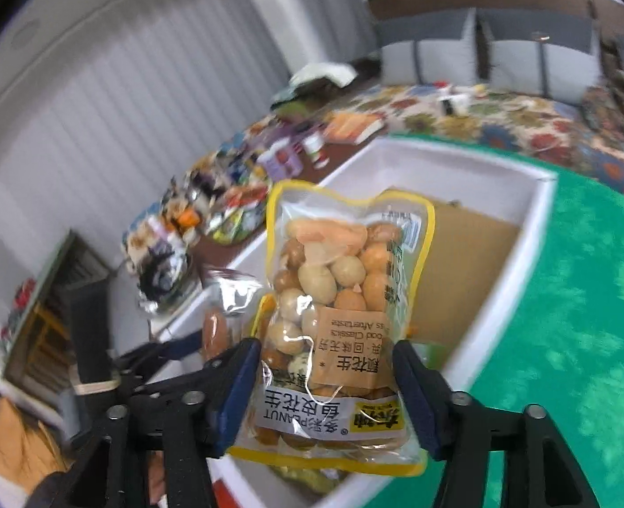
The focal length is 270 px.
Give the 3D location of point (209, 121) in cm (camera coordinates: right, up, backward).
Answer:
(-106.9, 138.6, -247.3)

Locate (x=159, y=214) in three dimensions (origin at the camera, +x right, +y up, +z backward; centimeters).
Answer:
(-64.9, 17.5, -103.2)

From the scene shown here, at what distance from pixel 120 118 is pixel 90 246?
126.0 centimetres

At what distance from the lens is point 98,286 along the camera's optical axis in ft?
0.417

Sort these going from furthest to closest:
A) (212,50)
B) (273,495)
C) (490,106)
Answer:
(212,50), (490,106), (273,495)

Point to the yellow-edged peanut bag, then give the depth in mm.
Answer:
(344, 290), 128 mm

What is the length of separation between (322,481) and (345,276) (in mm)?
206

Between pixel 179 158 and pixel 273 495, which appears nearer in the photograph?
pixel 273 495

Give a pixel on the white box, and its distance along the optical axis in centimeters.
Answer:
(530, 228), 21.2 centimeters

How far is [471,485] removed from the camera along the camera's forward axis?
0.123 ft

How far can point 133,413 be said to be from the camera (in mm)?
64

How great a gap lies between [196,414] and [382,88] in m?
1.611

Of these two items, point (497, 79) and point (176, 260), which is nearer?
point (176, 260)

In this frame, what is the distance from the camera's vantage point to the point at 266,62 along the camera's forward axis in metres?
2.507

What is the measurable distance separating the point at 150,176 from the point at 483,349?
2.856 meters

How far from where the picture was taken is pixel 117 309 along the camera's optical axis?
199.5 centimetres

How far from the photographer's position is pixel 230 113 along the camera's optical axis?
257.4 centimetres

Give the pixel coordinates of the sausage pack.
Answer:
[215,330]

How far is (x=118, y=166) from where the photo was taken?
2005mm

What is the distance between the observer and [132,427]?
0.057 metres
